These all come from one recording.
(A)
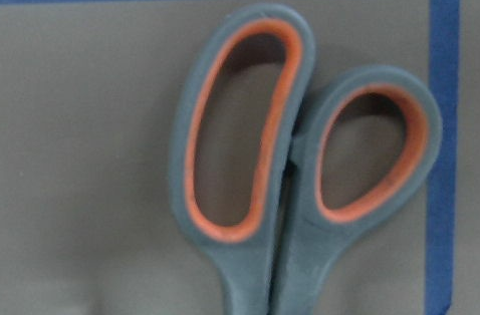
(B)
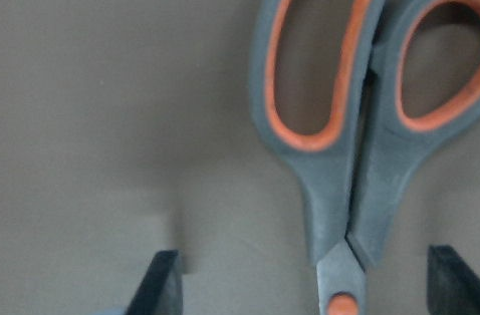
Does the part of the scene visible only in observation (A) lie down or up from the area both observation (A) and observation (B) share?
Up.

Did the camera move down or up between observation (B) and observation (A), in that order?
Up.

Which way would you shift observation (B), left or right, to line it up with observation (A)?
Left.

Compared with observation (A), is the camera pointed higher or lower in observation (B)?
Lower.

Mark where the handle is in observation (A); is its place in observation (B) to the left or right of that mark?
Right.

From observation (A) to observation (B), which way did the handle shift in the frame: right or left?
Right.

